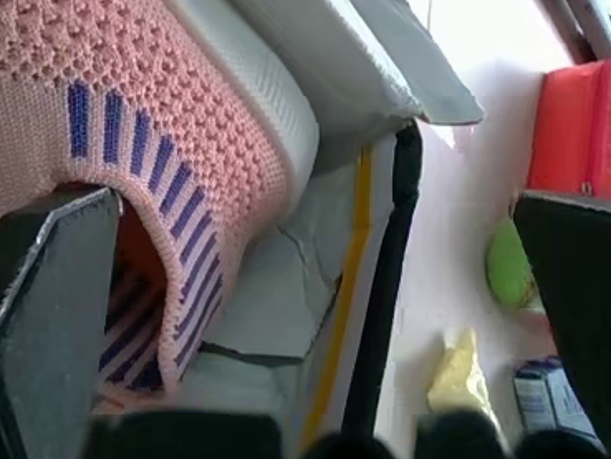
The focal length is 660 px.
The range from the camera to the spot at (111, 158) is 9.8 cm.
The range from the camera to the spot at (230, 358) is 15.5 cm.
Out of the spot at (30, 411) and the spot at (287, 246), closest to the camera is the spot at (30, 411).
